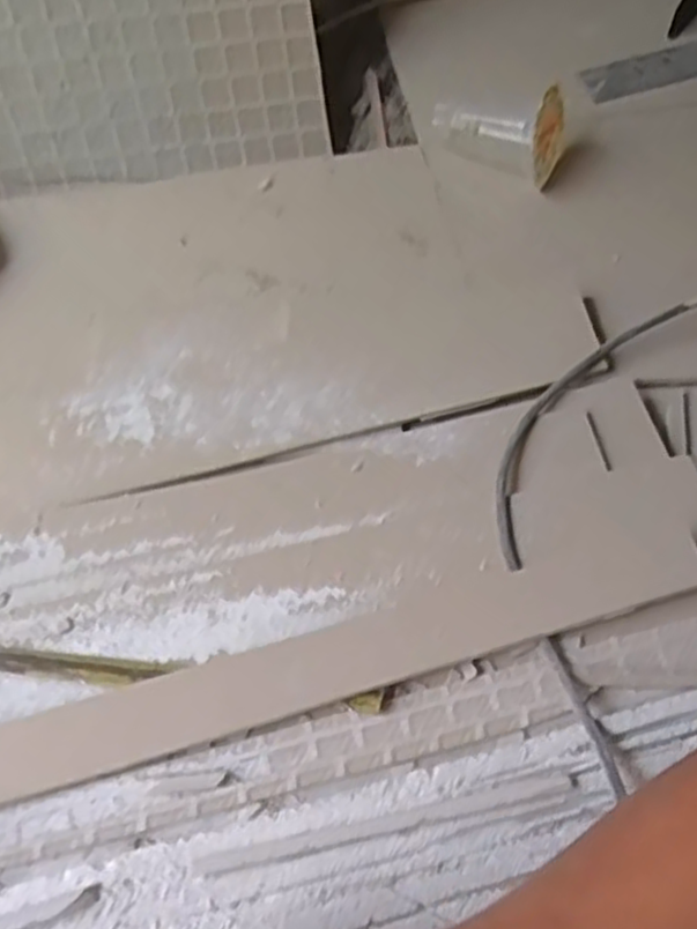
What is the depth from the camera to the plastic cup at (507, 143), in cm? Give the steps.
Edge pixels: (432, 131), (566, 131)
True size parallel to the image plane ≈ 10.8 cm
Apparent size = 566 - 432 = 134 px
Focal length ≈ 830 px
Depth = focal length × true size / apparent size = 830 × 10.8 / 134 = 66.9 cm
